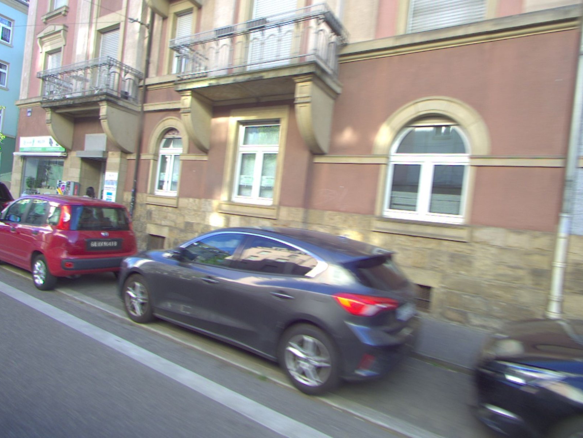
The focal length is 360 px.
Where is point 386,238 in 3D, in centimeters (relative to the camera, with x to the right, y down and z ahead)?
(183, 36, 694)

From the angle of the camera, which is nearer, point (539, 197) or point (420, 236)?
point (539, 197)

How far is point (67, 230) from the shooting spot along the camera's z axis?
19.6ft

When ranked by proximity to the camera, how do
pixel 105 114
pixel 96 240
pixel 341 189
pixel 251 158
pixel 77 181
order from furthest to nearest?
pixel 77 181 → pixel 105 114 → pixel 251 158 → pixel 341 189 → pixel 96 240

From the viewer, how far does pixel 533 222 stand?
225 inches

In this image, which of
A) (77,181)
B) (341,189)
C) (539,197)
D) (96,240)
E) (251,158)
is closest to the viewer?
(539,197)

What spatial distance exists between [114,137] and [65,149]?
3.61 m

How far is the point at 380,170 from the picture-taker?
23.4 feet

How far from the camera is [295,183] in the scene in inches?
310

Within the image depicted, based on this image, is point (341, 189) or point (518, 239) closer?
point (518, 239)

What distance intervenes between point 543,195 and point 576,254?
981 mm

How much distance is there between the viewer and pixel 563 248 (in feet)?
18.0

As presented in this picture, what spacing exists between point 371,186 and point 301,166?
1.59 meters

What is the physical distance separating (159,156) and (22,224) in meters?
5.02

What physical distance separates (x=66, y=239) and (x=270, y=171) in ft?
15.0

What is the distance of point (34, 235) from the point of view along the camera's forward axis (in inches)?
241

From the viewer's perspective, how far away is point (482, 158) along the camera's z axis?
6160 mm

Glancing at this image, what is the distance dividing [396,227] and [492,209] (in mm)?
1636

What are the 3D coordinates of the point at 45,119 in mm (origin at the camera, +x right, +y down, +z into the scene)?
(-8493, -3293, 12640)

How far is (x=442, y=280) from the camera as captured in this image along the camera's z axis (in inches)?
248

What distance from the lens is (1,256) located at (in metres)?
6.97

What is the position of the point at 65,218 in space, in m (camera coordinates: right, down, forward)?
(-3.72, -0.01, 5.99)

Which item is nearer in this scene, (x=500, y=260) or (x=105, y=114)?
(x=500, y=260)
